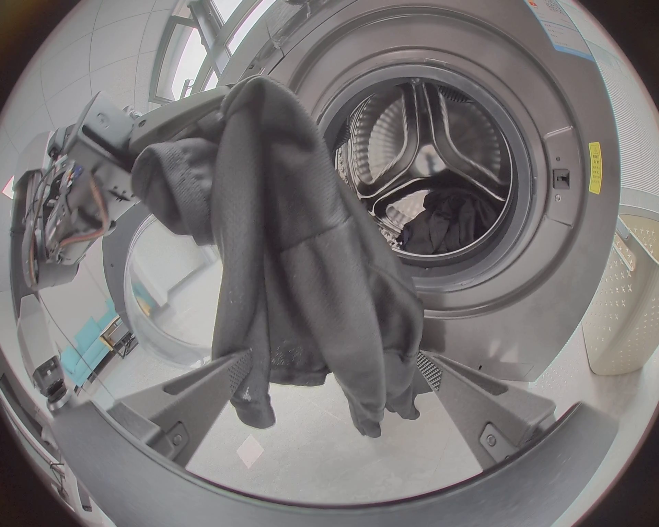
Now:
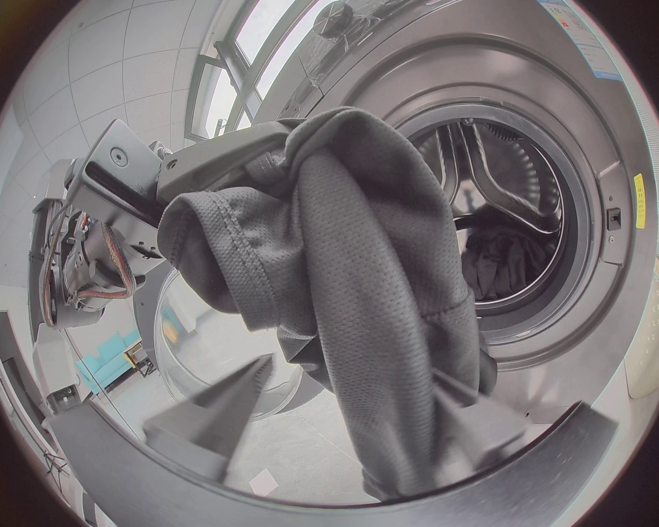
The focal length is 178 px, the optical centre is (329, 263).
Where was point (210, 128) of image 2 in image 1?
[177, 89]
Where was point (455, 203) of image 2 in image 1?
[416, 165]
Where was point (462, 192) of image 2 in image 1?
[423, 156]
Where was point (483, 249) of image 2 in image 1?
[436, 208]
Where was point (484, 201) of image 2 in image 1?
[444, 165]
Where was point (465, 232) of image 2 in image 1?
[424, 192]
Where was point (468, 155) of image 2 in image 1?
[431, 122]
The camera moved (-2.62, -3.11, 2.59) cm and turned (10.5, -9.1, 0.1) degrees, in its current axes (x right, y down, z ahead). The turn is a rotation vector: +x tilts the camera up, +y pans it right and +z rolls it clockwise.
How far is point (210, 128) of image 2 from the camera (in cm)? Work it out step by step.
In image 1: (177, 89)
Lens distortion: too large to triangulate
Depth ≈ 181.3 cm
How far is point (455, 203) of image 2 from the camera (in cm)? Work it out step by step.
In image 1: (416, 165)
Lens distortion: too large to triangulate
Depth ≈ 37.6 cm
